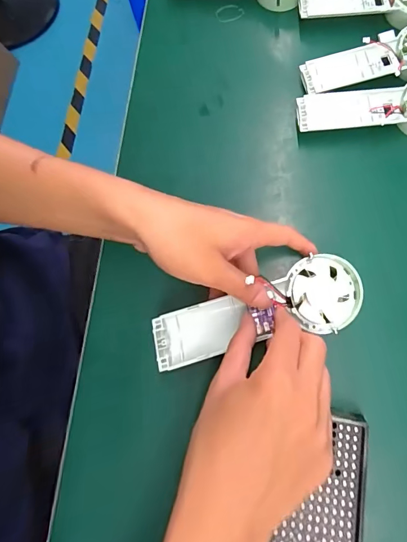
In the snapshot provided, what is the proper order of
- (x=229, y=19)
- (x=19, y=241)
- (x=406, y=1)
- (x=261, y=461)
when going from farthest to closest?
(x=19, y=241) → (x=229, y=19) → (x=406, y=1) → (x=261, y=461)

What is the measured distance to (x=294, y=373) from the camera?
25.6cm

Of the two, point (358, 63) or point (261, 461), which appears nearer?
point (261, 461)

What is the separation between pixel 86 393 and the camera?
1.305 feet

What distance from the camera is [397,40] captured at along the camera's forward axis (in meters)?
0.328

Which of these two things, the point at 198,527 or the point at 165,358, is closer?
the point at 198,527

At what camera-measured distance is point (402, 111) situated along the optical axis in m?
0.330

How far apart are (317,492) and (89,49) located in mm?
1508

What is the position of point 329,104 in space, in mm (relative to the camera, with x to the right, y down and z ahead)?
(133, -177, 342)

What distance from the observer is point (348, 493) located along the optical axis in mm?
327

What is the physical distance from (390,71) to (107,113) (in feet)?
5.239

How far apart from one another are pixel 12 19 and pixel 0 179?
1563mm

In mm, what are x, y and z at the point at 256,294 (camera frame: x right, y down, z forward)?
(47, 13, 317)

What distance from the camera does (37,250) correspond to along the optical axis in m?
0.510

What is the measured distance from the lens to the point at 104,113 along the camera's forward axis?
5.551ft

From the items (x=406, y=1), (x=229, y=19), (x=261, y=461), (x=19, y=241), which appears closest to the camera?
(x=261, y=461)

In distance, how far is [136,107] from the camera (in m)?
0.408

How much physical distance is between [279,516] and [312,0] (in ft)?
1.588

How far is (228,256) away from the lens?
304 millimetres

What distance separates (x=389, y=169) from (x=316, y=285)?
0.514 ft

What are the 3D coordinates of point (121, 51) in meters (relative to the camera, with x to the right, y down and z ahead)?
(-0.356, -0.956, 1.485)

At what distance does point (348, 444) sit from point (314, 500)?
0.045 meters

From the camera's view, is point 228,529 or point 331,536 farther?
point 331,536
